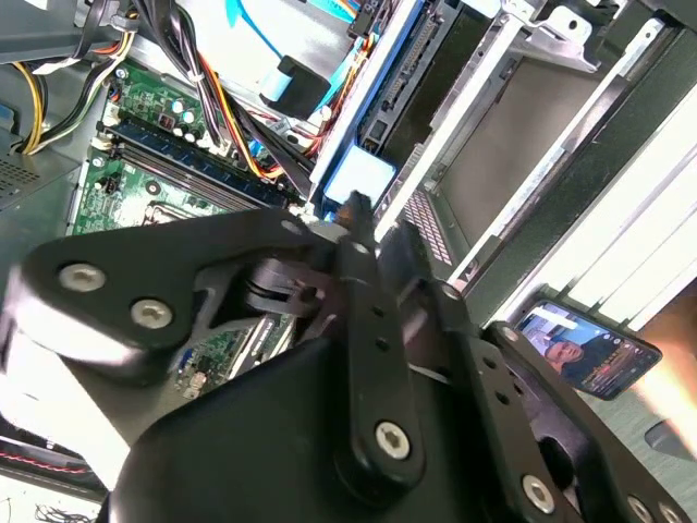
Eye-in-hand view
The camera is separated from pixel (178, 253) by 0.08 metres.
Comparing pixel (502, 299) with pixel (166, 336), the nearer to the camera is pixel (166, 336).
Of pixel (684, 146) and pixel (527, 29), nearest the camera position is pixel (527, 29).
